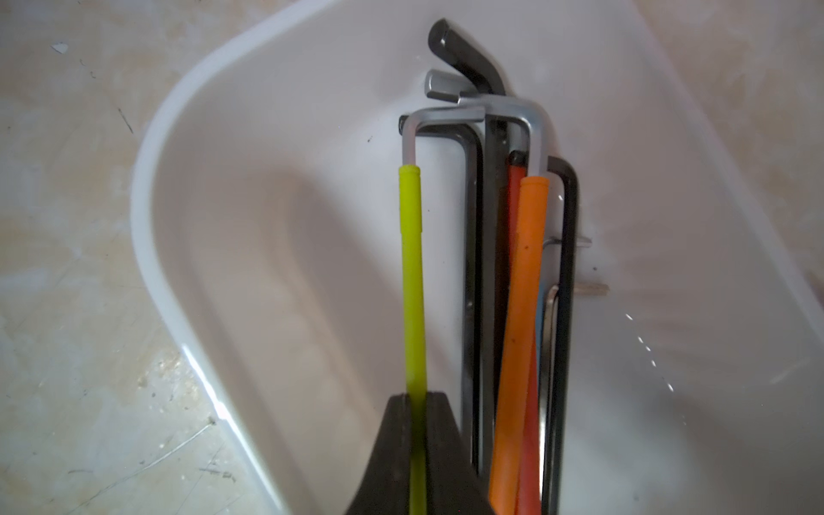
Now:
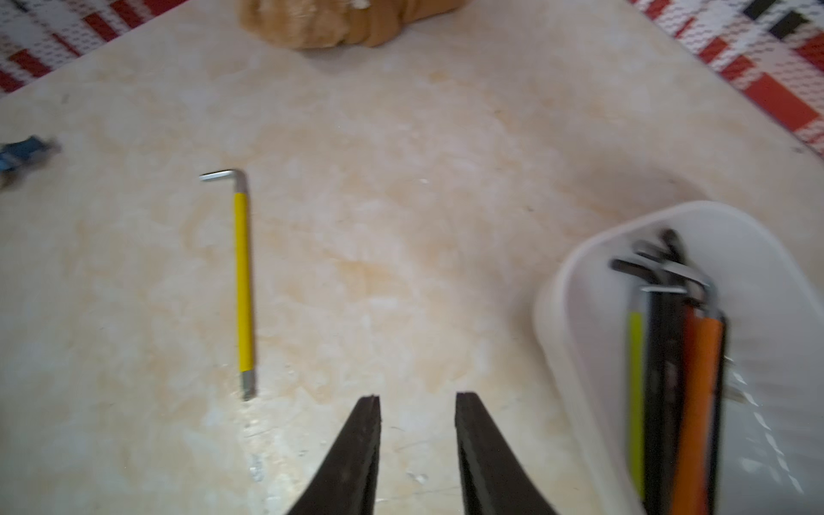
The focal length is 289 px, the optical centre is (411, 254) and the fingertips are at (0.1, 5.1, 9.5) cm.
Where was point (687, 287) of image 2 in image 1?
[508, 133]
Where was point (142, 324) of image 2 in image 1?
out of view
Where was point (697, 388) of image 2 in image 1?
[520, 294]
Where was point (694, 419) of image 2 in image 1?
[519, 336]
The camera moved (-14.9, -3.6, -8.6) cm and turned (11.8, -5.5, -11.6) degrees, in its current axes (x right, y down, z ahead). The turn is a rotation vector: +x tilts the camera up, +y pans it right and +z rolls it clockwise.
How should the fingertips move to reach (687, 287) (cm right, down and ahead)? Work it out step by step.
Same point in image 1: (508, 133)
Lens distortion: small
Corrected for the turn = (508, 133) rotated by (-11.8, 5.5, 11.6) degrees = (550, 218)
Parallax in x = 550 - 687 = -137 px
Pixels from centre = 550 - 411 = 139 px
Depth = (focal length · move right - pixels from centre · move ahead) / parallax = (289 · (-14.9) - 139 · (-8.6)) / (-137) = (-4306.1 - (-1195.4)) / (-137) = -3110.7 / (-137) = 22.7 cm
Right of the camera ≈ 21.7 cm
Down from the camera ≈ 2.4 cm
From the fingertips = (right, down, depth) - fingertips = (21.7, 2.4, 22.7) - (0.1, 5.1, 9.5) = (21.6, -2.7, 13.2) cm
Between the fingers? no
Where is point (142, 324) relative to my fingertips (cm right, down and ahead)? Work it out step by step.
Same point in image 1: out of view, so can't triangulate
Depth ≈ 23.3 cm
Right of the camera ≈ -21.8 cm
Down from the camera ≈ 5.2 cm
From the fingertips = (right, down, depth) - fingertips = (-21.8, 5.2, 23.3) - (0.1, 5.1, 9.5) = (-21.9, 0.1, 13.8) cm
Between the fingers? no
